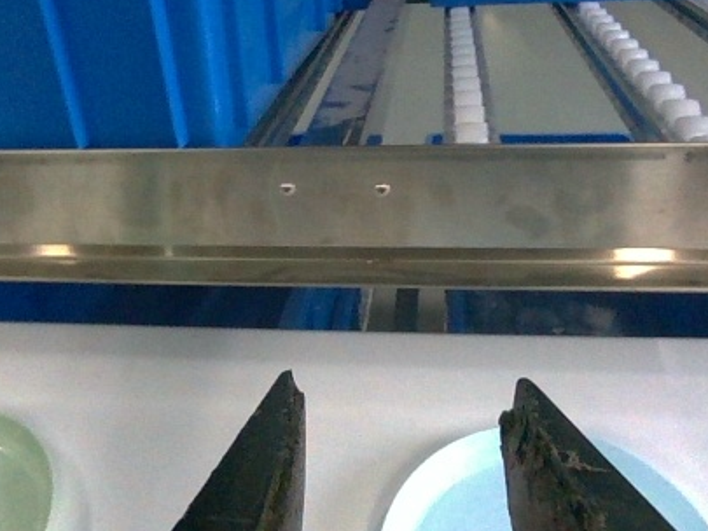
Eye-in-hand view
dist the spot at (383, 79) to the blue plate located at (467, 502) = 31 cm
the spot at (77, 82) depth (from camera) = 40 cm
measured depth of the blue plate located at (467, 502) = 41 cm
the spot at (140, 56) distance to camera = 38 cm
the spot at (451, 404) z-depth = 48 cm
